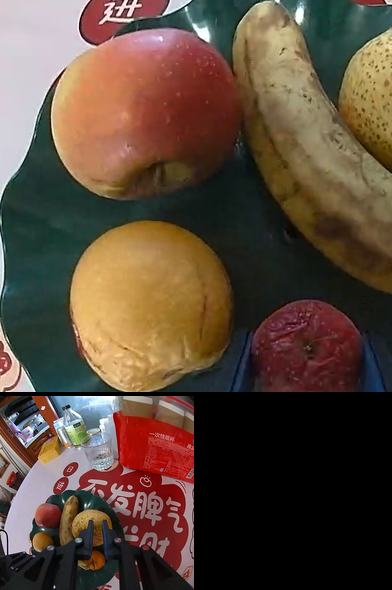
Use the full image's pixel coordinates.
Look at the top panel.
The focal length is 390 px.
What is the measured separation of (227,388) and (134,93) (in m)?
0.086

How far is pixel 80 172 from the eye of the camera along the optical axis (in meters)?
0.125

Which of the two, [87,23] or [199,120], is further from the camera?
[87,23]

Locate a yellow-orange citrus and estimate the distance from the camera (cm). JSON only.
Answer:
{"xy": [149, 304], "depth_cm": 10.1}

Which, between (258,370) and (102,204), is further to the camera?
(102,204)

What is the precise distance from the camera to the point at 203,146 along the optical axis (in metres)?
0.127

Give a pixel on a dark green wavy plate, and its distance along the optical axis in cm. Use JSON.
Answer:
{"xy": [50, 219], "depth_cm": 15.0}

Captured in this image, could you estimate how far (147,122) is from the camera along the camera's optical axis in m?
0.116

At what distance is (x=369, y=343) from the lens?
96 mm

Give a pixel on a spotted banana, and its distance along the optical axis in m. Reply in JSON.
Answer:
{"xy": [335, 168], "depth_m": 0.116}

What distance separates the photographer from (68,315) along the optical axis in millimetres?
139

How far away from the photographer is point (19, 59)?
0.702 feet

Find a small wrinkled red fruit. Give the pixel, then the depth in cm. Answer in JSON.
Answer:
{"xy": [306, 374], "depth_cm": 9.1}

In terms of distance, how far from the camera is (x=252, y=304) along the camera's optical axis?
0.141 meters

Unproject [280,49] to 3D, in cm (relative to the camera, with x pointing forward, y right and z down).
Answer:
(14.1, 3.0, -5.7)

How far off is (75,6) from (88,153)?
6.23 inches

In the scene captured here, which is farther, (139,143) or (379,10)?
(379,10)

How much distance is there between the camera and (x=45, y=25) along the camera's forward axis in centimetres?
22.2

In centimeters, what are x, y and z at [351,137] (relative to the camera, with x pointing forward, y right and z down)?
(12.3, 5.2, -2.1)

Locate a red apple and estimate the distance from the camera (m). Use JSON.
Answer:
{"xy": [145, 111], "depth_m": 0.115}

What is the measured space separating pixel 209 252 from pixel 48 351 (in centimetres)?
7.3

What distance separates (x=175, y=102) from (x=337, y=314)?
0.080 m
